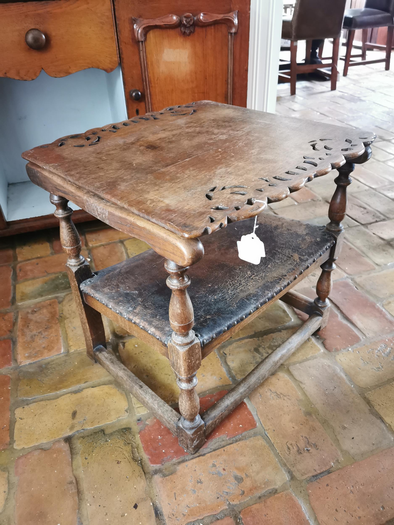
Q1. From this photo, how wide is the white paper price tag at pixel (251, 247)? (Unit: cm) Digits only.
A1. 4.6

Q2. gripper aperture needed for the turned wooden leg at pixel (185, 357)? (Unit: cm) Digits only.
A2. 5.3

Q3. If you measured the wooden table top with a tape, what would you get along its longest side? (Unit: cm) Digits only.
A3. 64.0

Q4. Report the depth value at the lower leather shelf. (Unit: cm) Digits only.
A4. 119.4

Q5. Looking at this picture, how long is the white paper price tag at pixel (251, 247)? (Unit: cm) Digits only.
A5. 8.4

